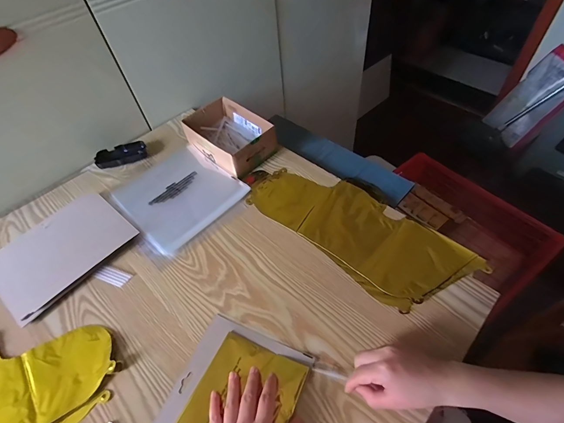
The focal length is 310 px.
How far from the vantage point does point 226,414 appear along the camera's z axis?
382 mm

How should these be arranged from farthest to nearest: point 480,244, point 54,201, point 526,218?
point 480,244
point 526,218
point 54,201

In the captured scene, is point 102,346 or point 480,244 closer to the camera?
point 102,346

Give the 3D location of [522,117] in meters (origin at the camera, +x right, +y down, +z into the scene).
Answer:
(1.372, -0.537, 1.752)

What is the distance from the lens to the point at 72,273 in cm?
54.8

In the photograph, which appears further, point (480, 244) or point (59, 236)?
point (480, 244)

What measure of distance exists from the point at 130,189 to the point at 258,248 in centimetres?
31.1

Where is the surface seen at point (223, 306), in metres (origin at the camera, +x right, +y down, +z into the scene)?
(-0.094, 0.151, 0.494)

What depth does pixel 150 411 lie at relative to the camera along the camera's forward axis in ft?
1.34

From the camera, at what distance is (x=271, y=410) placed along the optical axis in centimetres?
36.8

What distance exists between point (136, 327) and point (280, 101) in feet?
2.72

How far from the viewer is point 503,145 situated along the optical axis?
1.85 metres

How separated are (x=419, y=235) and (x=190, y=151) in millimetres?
536

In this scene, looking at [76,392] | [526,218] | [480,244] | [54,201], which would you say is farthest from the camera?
[480,244]

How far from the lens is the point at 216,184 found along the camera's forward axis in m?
0.66

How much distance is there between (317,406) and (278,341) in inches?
3.72

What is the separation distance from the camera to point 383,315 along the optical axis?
1.518ft

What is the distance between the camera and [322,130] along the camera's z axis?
1.49 metres

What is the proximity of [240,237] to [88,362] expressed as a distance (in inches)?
11.51

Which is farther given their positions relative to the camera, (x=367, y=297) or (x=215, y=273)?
(x=215, y=273)

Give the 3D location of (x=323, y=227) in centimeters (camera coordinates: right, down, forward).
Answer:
(7.6, 3.0, 57.0)

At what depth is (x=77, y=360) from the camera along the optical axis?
1.491 ft

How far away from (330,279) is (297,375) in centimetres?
15.3
